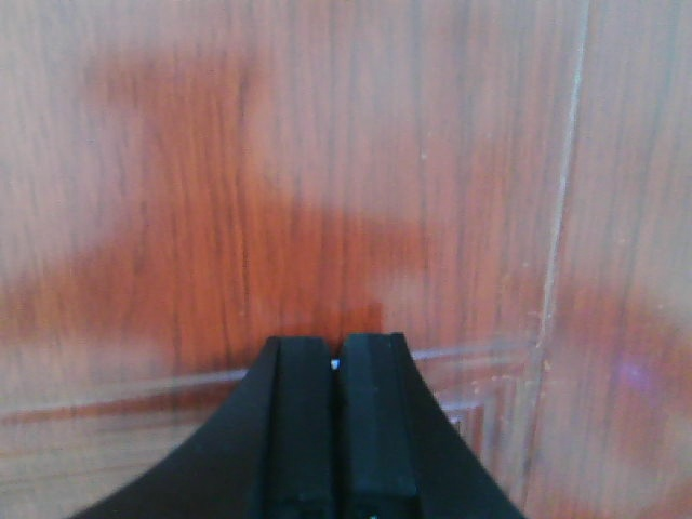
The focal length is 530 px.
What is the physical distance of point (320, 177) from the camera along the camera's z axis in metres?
0.106

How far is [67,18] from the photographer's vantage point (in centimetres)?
8.9

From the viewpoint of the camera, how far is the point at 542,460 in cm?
13.7

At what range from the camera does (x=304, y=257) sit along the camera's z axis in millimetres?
110

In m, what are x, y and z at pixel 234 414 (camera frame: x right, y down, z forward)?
(-0.015, 0.026, 0.078)

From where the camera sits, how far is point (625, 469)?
141 millimetres

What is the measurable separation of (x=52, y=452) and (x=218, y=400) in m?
0.037

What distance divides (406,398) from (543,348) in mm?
54

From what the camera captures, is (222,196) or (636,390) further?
(636,390)

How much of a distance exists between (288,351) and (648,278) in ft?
0.275

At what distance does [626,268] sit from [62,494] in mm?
136

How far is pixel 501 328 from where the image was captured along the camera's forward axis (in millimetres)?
122

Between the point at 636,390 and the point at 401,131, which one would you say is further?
the point at 636,390

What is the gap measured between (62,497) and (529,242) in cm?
11.7

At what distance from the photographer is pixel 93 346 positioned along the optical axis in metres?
0.109

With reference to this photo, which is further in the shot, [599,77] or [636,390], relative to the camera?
[636,390]

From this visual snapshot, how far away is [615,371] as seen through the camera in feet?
0.429

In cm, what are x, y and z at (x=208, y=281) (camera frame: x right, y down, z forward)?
(-2.6, 0.9, 10.9)

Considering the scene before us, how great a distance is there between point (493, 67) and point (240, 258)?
0.062 metres

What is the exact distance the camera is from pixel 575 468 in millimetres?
139

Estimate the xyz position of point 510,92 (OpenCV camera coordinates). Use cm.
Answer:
(3.4, -2.8, 10.5)
